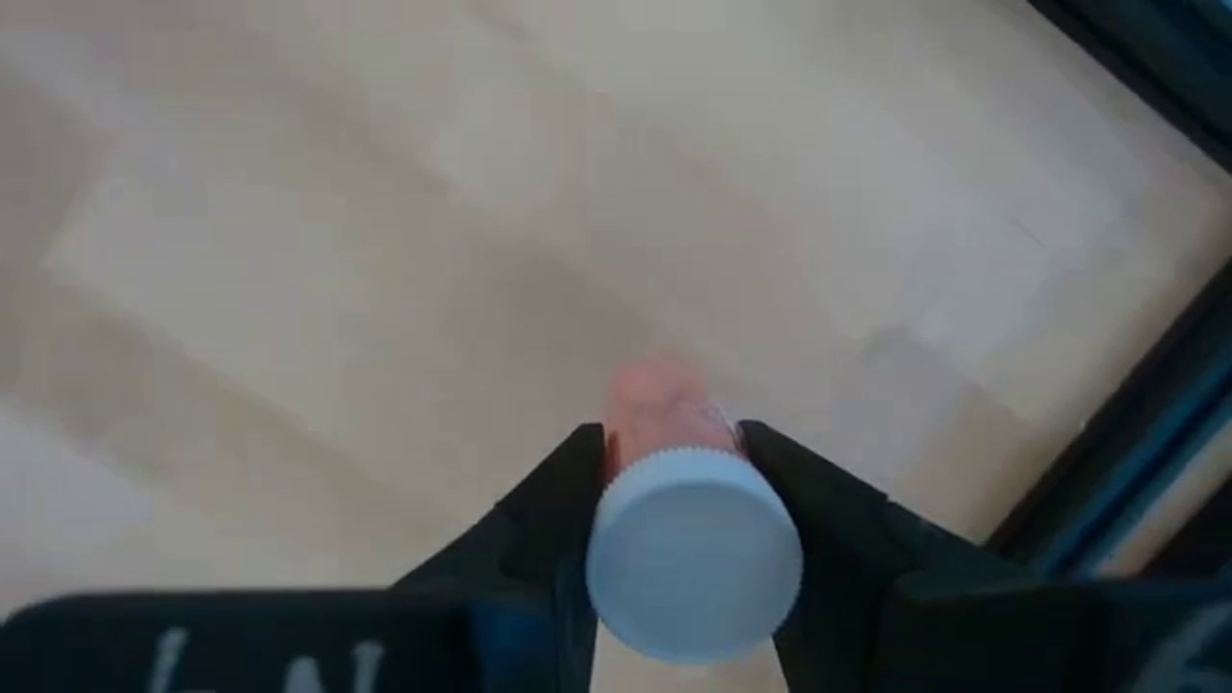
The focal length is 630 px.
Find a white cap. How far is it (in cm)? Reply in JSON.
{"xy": [695, 557], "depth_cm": 7.4}
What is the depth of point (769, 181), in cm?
19.6
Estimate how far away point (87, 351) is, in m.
0.202
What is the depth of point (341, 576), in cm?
21.9
